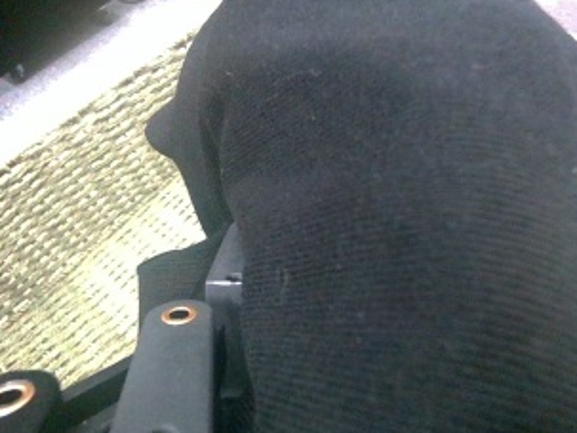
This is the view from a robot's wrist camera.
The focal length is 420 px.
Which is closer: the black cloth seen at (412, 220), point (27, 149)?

the black cloth seen at (412, 220)

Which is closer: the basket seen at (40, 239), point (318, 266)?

point (318, 266)

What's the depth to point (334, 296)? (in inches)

2.3 in

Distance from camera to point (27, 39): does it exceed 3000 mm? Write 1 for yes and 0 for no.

0

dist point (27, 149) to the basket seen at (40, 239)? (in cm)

7.9 cm

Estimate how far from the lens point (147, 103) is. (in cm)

34.0 cm

